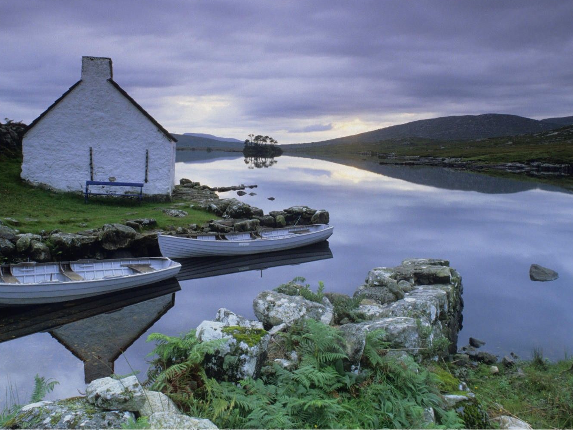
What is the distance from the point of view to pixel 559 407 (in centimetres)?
761

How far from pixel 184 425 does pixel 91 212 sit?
73.2 feet

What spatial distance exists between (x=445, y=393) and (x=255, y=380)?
317 centimetres

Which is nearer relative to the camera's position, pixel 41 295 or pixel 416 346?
pixel 416 346

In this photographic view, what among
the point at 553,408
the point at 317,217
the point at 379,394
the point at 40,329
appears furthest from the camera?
the point at 317,217

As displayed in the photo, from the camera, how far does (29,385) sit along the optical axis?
364 inches

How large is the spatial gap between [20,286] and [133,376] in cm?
986

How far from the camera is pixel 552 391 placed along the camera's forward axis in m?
8.67

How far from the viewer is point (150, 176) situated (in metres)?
28.8

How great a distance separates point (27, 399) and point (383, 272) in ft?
44.7

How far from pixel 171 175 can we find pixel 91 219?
8919mm

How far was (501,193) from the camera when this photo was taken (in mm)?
57601

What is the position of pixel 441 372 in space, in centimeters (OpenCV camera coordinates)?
(291, 299, 799)

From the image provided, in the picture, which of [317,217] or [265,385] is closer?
[265,385]

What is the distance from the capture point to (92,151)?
27520 millimetres

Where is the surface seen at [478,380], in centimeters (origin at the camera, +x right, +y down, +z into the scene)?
(419, 365, 935)

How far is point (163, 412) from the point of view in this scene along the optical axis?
493cm

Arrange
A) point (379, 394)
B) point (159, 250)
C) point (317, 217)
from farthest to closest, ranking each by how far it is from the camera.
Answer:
1. point (317, 217)
2. point (159, 250)
3. point (379, 394)

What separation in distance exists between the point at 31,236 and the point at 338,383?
15520 mm

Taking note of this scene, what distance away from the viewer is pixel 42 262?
51.0 ft

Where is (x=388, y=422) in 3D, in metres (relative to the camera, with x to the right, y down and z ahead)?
(1.42, 2.93, 5.87)

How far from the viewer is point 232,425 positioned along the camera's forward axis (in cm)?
542

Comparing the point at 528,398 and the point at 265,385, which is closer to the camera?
the point at 265,385
